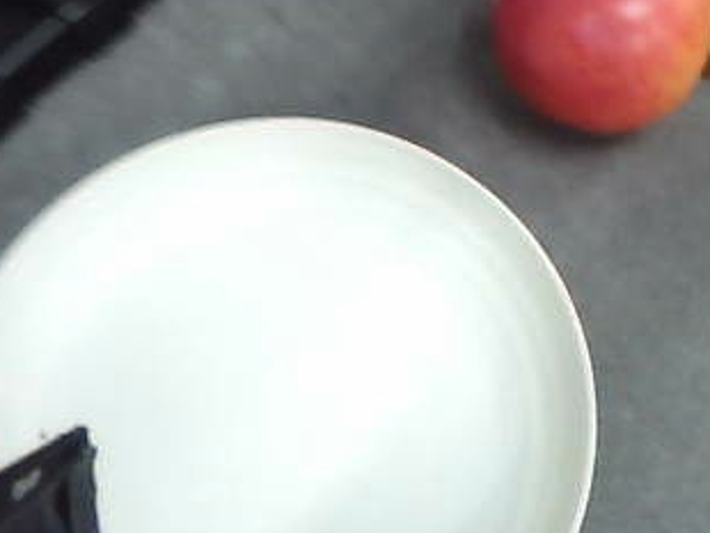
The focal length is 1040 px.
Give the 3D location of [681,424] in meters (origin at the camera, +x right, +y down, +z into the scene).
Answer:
(0.111, 0.054, 0.349)

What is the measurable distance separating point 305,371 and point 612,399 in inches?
4.16

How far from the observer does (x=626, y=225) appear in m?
0.378

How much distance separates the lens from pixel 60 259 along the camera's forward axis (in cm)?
36.5

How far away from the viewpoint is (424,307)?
364 mm

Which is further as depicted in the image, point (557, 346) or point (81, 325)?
point (81, 325)

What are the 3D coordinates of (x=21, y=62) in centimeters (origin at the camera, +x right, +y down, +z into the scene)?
(-12.1, -7.5, 39.5)

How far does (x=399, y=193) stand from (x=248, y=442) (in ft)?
0.326

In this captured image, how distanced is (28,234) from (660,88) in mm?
219

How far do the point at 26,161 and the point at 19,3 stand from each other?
0.196ft

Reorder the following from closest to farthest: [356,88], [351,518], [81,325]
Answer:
[351,518] → [81,325] → [356,88]

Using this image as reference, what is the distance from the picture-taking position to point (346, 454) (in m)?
0.349

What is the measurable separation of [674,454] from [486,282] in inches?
3.37

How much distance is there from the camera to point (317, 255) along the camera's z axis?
0.375m

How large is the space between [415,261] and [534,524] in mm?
99

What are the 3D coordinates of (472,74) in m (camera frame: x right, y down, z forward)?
(0.046, -0.076, 0.407)

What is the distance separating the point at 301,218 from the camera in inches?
14.91

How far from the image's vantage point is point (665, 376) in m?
0.355

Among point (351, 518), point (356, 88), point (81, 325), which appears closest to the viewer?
point (351, 518)

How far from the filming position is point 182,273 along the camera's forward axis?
374 millimetres

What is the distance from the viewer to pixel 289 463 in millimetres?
349

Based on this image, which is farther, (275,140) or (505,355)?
(275,140)
